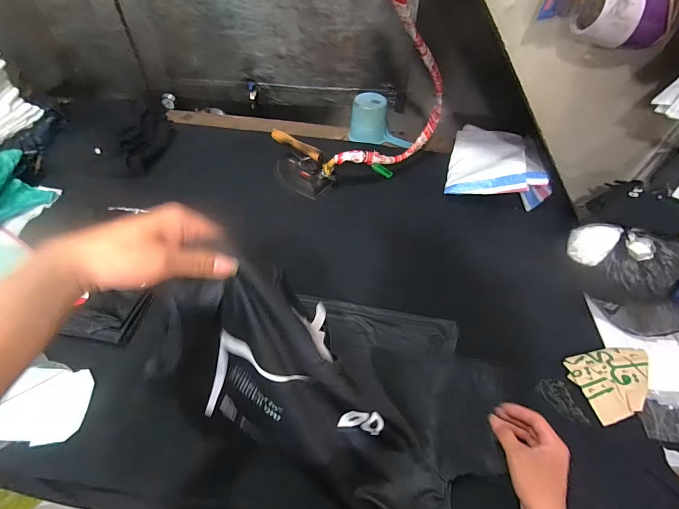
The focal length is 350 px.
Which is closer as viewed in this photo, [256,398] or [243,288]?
[243,288]

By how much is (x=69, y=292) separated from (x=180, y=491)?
1.629 ft

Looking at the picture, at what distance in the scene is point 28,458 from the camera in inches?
22.65

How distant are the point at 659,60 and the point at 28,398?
48.36 inches

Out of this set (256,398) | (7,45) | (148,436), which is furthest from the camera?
(7,45)

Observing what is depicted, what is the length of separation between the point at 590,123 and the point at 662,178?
0.169 meters

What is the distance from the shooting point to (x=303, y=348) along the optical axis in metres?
0.412

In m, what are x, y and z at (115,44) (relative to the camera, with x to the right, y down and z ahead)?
(-0.880, -0.829, 1.364)

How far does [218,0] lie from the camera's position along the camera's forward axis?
131.8 centimetres

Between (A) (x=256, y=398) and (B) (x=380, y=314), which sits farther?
(B) (x=380, y=314)

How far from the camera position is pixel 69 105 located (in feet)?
3.861

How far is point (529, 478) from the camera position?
0.420 metres

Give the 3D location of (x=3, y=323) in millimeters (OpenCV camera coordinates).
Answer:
(-241, 50, 249)

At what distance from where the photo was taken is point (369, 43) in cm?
139.9

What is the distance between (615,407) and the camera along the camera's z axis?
2.058ft

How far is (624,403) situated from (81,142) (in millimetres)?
1417

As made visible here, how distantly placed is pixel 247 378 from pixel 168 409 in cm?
35.3

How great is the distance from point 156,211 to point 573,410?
757 mm

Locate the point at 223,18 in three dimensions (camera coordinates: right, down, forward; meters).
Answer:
(-0.461, -0.935, 1.372)

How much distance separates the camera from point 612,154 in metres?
0.749

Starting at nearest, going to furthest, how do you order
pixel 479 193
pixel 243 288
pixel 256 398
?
pixel 243 288, pixel 256 398, pixel 479 193

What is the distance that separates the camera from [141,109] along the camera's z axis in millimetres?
1130

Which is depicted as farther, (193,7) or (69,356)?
(193,7)
